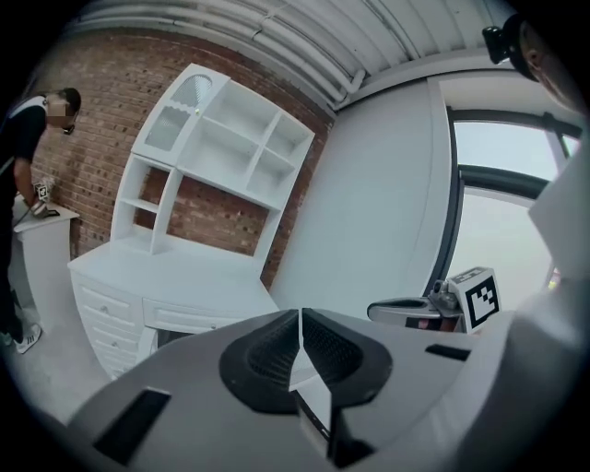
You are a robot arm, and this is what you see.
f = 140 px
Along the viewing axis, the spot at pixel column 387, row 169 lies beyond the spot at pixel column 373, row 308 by 50.5 centimeters.
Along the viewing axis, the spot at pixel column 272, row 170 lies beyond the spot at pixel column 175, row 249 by 29.3 centimeters.
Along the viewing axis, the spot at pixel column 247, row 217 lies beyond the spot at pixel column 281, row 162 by 22.3 centimeters.
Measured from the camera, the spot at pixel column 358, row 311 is 63.1 centimeters away.
